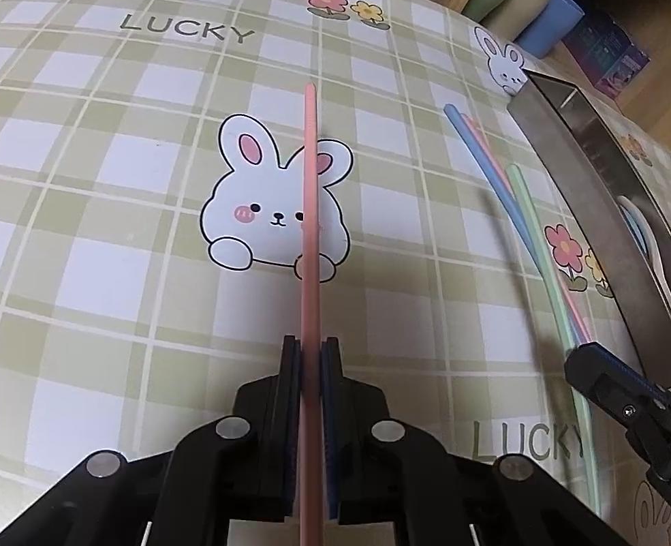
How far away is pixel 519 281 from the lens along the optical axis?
236 mm

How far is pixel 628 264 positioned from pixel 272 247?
25.3cm

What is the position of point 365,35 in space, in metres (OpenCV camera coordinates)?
(0.027, -0.193, 0.305)

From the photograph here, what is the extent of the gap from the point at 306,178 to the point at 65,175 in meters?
0.117

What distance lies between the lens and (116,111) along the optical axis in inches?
7.40

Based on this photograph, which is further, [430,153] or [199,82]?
[430,153]

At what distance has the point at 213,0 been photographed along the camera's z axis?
0.262m

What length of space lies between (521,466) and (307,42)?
0.957 ft

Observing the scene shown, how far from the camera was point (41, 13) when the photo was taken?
0.200m

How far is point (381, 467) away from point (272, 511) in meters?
0.023

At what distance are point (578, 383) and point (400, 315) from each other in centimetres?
9.1

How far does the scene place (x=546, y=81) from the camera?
12.60 inches

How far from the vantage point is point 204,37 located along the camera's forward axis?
0.237 m

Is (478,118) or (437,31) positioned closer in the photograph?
(478,118)

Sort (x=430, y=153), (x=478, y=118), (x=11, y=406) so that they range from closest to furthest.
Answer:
(x=11, y=406) → (x=430, y=153) → (x=478, y=118)

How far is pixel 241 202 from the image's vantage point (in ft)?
0.629

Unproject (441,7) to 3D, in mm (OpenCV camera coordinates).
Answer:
(114, -270, 361)

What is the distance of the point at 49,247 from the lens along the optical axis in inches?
5.79

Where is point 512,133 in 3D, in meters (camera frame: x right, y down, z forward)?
(0.150, -0.113, 0.315)

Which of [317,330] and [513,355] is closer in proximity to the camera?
[317,330]

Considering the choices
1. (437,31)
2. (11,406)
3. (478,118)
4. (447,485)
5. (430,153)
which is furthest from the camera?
(437,31)

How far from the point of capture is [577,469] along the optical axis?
19.3 centimetres

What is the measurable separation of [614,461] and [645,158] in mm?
462
